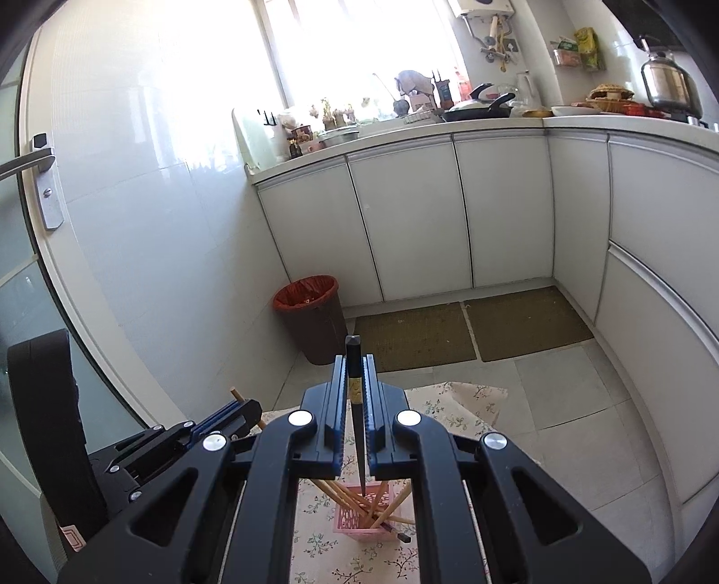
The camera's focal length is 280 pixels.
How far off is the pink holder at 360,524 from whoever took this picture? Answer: ~0.297m
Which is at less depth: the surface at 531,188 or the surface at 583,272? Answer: the surface at 583,272
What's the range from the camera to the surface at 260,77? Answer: ~1.100m
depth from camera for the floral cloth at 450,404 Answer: ~0.483m
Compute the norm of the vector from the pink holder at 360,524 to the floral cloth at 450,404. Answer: ~0.281m
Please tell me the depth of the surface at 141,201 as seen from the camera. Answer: ~0.511m
